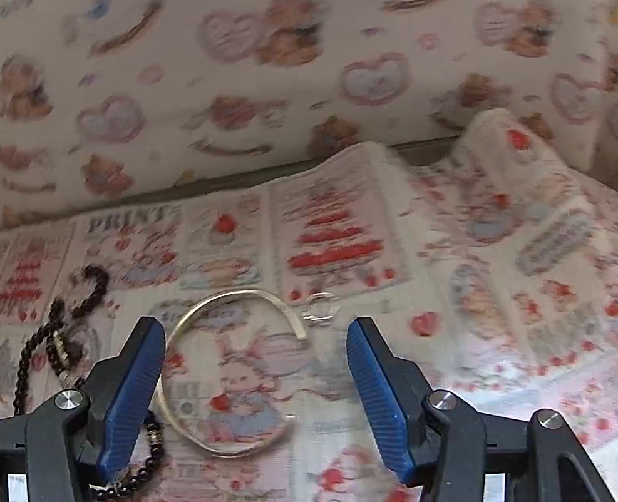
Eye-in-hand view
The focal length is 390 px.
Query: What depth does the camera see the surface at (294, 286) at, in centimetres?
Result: 16.1
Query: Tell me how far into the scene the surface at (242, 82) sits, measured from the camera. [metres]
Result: 0.166
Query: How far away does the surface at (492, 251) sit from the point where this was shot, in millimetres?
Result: 166
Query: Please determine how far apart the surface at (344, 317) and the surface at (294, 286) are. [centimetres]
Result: 2.5
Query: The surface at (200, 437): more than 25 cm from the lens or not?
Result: No
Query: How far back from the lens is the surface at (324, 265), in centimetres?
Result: 16.4
